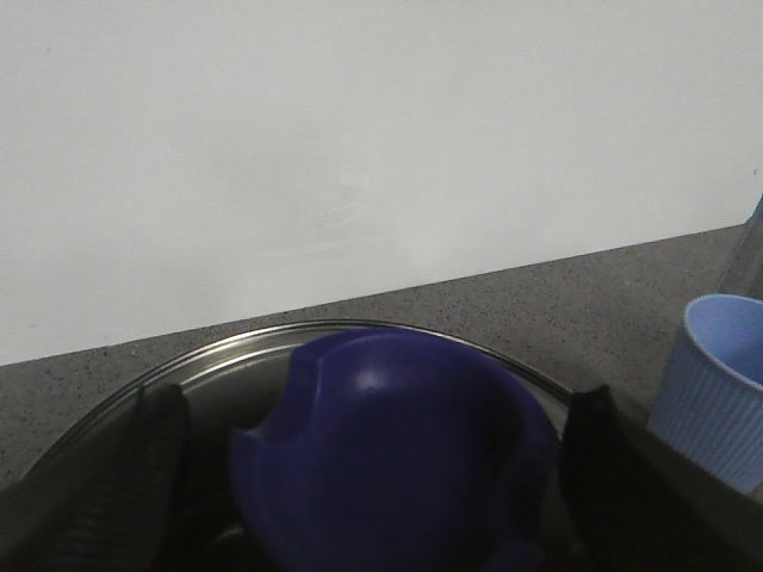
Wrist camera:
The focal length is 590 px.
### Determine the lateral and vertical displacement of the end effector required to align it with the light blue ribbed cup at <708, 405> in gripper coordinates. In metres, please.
0.165m to the right, 0.099m down.

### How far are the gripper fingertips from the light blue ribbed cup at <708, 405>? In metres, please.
0.246m.

